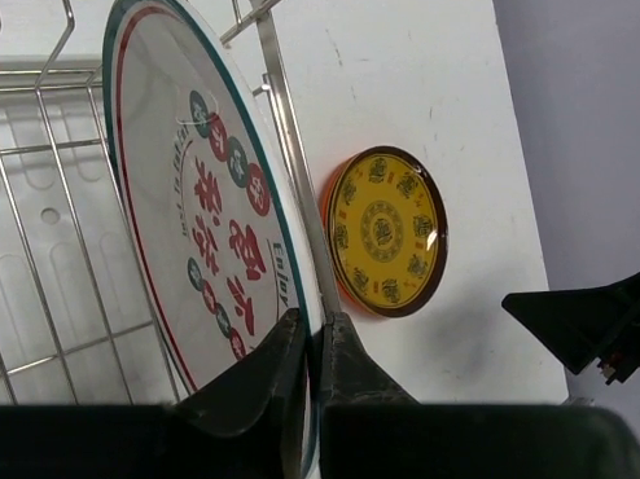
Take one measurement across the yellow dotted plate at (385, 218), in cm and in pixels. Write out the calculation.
Physical size: about 15.1 cm
Edge pixels: (367, 151), (408, 314)
Apparent size = sqrt((408 - 367)^2 + (314 - 151)^2) = 168 px
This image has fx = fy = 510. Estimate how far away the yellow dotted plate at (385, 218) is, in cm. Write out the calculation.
Depth = focal length * physical size / apparent size = 510 * 15.1 / 168 = 45.8 cm
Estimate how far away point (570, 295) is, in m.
0.372
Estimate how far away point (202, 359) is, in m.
0.227
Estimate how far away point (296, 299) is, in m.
0.151
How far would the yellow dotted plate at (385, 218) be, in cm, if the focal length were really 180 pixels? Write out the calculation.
Depth = focal length * physical size / apparent size = 180 * 15.1 / 168 = 16.2 cm
